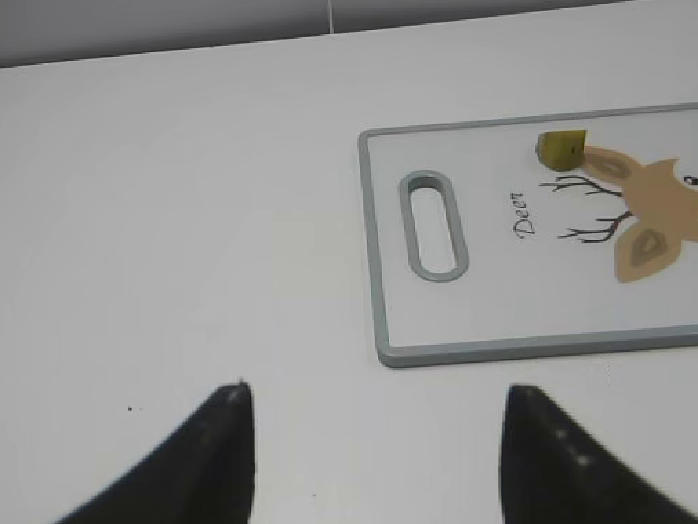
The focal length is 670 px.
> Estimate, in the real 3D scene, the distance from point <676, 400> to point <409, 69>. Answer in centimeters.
38 centimeters
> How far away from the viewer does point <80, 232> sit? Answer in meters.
0.52 meters
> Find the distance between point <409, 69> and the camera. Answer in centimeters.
63 centimeters
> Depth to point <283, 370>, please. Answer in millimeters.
420 millimeters
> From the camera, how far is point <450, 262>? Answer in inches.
18 inches
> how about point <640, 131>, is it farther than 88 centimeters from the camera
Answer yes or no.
No
